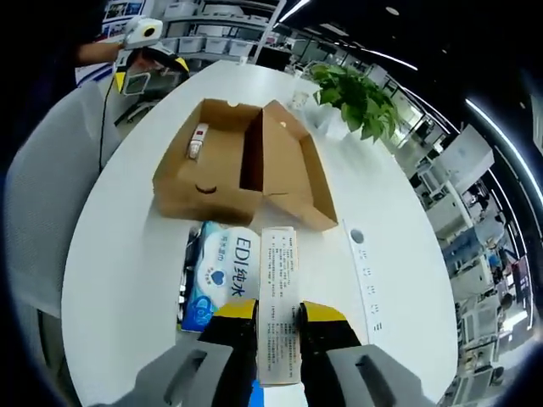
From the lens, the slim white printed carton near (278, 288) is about 11 cm away.
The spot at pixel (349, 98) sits 46 cm from the camera.
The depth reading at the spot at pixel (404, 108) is 413 cm.
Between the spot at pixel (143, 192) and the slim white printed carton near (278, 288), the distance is 30 cm.
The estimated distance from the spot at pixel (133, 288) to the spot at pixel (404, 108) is 705 cm.
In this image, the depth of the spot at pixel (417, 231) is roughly 53 cm.
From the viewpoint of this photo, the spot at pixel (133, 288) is 18 cm away.
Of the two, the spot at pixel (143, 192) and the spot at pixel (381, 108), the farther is the spot at pixel (381, 108).
